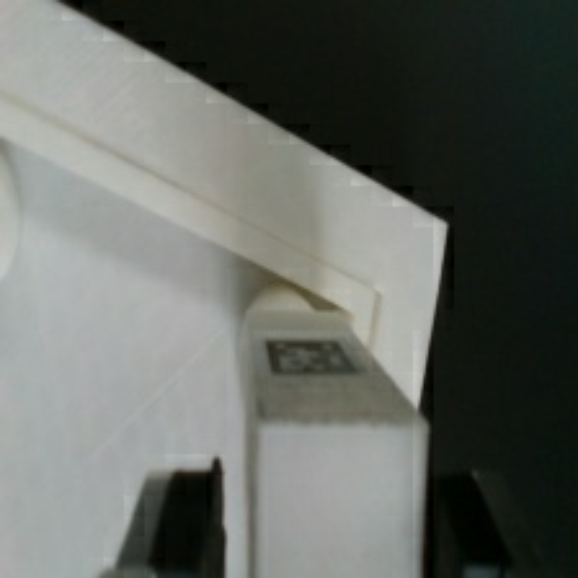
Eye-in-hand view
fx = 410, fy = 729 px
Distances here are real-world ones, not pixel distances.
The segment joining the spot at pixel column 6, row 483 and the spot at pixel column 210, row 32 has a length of 12.0 cm.
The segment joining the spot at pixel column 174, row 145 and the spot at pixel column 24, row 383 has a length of 7.7 cm.
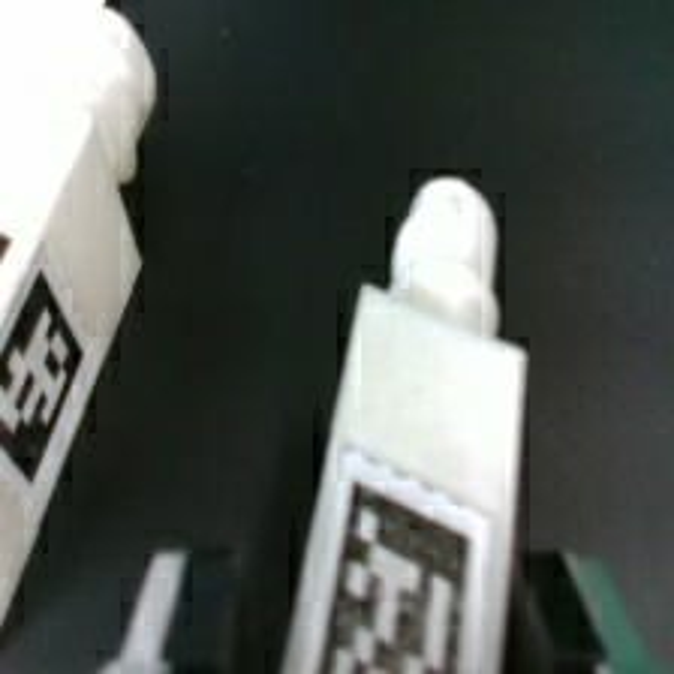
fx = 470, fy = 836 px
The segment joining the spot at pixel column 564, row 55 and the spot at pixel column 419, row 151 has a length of 5.5 cm.
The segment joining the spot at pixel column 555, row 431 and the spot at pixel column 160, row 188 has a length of 11.3 cm.
